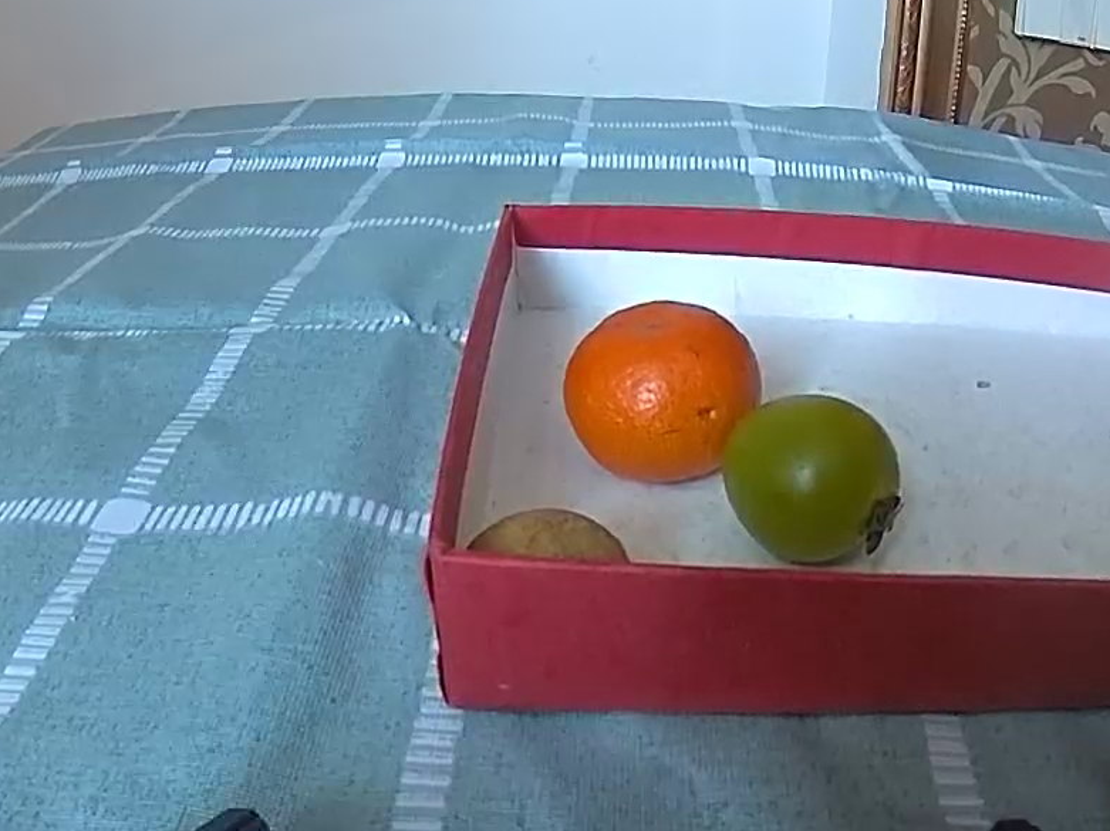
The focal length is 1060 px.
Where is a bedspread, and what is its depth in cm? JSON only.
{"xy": [13, 553], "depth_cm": 21.5}
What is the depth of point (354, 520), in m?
0.23
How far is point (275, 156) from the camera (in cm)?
48.4
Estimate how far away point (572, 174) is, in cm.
46.7
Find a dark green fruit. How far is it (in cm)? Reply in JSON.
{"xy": [810, 469], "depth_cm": 20.1}
